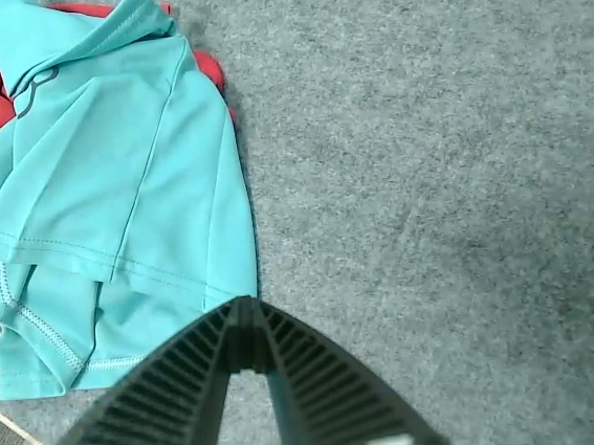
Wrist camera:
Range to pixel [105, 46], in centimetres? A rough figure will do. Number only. 28
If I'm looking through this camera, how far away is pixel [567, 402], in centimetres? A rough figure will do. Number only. 26
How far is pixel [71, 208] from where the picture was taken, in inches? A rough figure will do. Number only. 11
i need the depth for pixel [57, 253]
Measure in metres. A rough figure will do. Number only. 0.29
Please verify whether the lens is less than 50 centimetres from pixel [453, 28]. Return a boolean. True
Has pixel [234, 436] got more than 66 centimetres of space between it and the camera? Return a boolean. False
